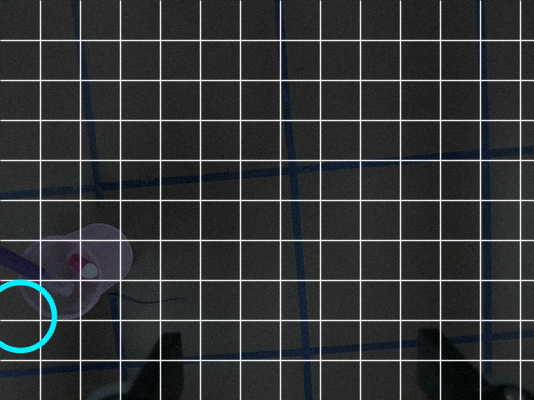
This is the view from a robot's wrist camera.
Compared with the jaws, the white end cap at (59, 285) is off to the left.
